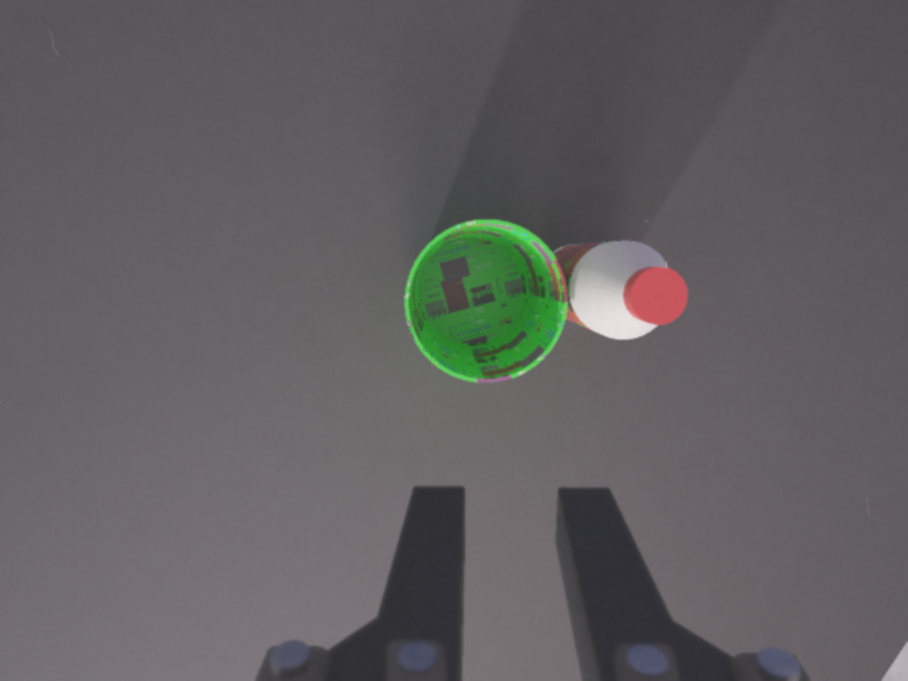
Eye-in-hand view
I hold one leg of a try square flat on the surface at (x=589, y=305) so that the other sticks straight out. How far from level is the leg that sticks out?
23°.

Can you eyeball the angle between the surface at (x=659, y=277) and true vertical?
90°.

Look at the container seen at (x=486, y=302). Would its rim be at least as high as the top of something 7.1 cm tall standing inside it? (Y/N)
Y.

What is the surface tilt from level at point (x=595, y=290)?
66°.

